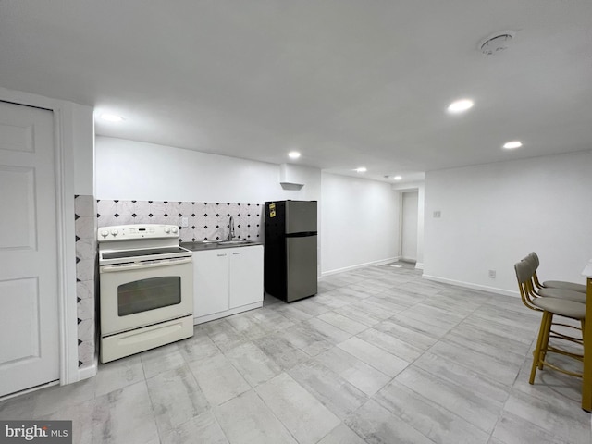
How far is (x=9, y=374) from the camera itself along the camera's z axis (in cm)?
174

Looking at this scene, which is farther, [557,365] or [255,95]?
[557,365]

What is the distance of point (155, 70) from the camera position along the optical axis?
1.49 metres

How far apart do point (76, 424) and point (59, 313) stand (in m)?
0.83

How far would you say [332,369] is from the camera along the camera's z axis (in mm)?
2053

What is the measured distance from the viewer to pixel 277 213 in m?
3.70

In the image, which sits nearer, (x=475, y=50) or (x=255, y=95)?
(x=475, y=50)

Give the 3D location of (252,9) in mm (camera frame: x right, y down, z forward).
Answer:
(-187, -923, 1034)

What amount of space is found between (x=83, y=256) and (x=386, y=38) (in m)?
2.63

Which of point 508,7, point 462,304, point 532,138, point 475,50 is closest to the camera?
point 508,7

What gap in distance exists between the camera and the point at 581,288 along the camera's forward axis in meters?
2.27

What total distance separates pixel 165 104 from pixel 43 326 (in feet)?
6.51

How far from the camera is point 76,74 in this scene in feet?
5.03

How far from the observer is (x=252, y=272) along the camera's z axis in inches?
131

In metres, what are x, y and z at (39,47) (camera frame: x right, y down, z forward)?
(-1.39, -0.94, 1.29)

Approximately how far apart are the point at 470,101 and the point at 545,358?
2.44 metres

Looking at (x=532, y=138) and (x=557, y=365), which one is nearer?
(x=557, y=365)

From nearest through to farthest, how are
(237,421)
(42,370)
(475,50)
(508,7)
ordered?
(508,7) < (475,50) < (237,421) < (42,370)

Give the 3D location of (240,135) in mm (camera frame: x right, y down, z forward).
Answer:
(-625, -982, 2699)

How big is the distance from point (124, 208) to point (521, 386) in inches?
164

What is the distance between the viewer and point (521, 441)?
1.40 metres

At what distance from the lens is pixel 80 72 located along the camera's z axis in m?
1.51

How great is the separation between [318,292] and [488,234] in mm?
3174
